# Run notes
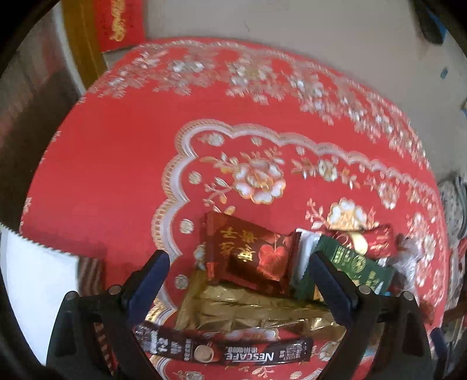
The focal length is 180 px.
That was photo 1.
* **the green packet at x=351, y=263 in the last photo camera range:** 10.9 centimetres
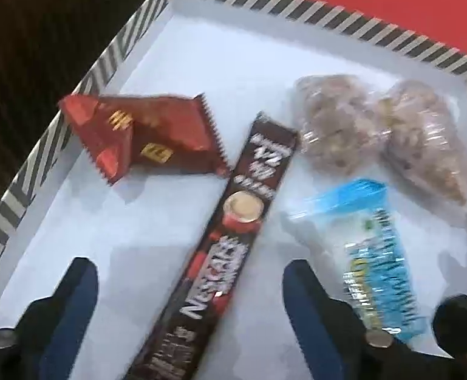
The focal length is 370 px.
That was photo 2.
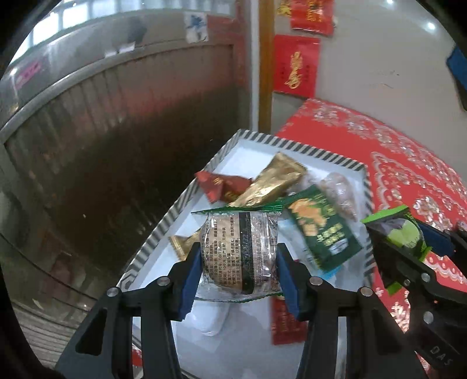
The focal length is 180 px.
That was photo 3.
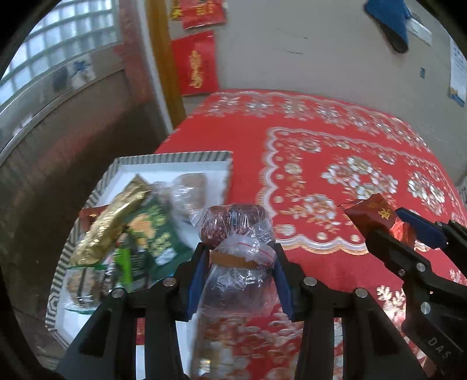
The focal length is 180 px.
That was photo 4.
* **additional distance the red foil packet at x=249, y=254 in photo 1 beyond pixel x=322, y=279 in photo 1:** 2.5 centimetres
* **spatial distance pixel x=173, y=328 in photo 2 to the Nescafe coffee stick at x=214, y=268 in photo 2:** 3.1 centimetres
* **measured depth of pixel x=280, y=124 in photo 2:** 20.7 centimetres
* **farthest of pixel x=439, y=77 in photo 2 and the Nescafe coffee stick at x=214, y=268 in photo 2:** pixel x=439, y=77 in photo 2
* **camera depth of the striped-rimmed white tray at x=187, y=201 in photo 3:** 20.8 centimetres
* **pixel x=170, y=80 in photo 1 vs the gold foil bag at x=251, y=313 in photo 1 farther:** pixel x=170, y=80 in photo 1
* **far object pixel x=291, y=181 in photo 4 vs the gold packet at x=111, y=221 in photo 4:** pixel x=291, y=181 in photo 4
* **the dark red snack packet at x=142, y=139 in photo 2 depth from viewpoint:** 15.4 centimetres
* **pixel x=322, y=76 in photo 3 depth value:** 49.9 centimetres
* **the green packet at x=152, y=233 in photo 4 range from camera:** 17.3 centimetres
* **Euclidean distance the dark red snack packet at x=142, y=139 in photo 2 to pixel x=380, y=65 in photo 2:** 17.1 centimetres
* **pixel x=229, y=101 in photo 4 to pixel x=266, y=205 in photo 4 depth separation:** 25.7 centimetres
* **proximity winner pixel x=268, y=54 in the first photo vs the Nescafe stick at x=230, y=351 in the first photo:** the Nescafe stick at x=230, y=351 in the first photo
